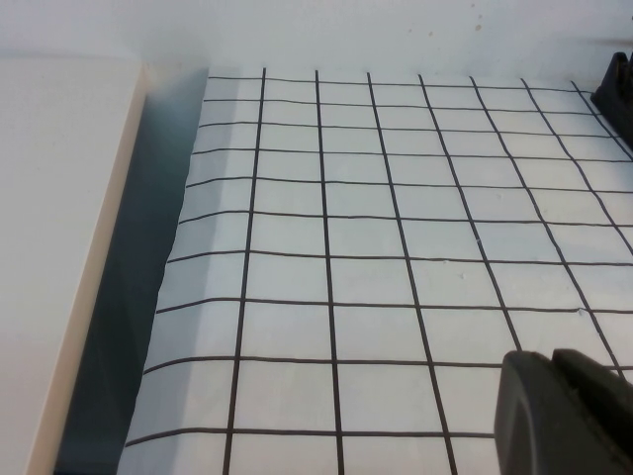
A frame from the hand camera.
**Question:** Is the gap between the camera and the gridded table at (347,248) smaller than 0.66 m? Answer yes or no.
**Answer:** Yes

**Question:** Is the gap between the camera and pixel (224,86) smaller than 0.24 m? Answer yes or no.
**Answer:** No

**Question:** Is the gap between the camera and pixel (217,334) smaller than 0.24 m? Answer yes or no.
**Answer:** No

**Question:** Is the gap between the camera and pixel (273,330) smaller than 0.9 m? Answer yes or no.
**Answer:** Yes

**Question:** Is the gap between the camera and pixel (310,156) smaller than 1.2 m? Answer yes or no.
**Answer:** Yes

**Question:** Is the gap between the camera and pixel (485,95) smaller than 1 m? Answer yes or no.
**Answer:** Yes

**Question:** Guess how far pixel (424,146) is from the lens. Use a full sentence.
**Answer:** The camera is separated from pixel (424,146) by 0.530 m.

